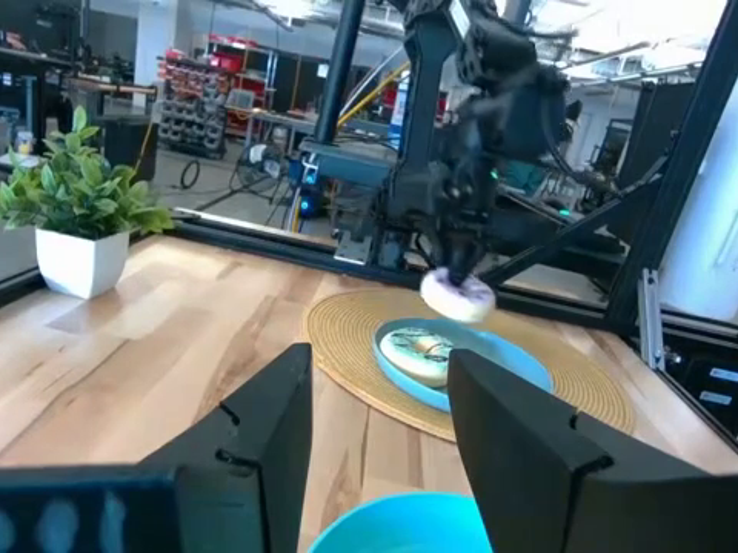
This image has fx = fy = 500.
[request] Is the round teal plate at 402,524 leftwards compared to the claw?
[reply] no
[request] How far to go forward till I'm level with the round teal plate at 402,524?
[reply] approx. 11.1 cm
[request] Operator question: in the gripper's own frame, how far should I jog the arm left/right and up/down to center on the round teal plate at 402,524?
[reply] 2.2 cm to the right / 16.1 cm down
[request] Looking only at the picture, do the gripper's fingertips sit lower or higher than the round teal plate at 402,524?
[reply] higher
